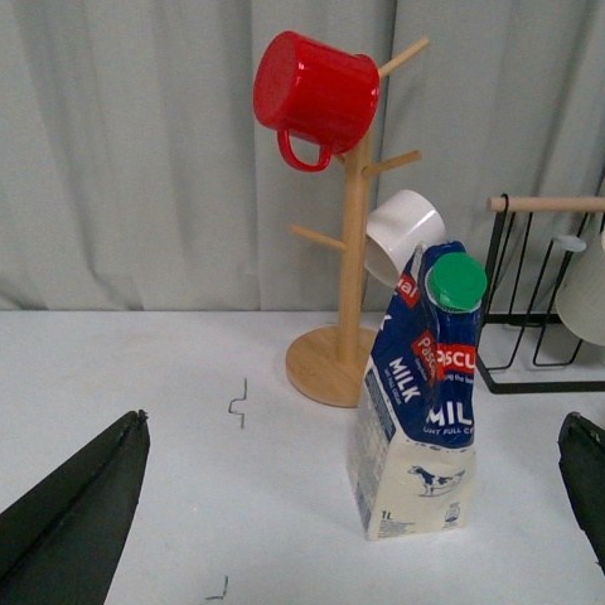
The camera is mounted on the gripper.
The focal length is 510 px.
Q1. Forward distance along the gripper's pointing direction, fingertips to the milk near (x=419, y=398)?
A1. ~15.7 cm

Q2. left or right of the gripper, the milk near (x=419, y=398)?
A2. right

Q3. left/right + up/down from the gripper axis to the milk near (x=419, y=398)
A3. right by 6.4 cm, down by 12.8 cm

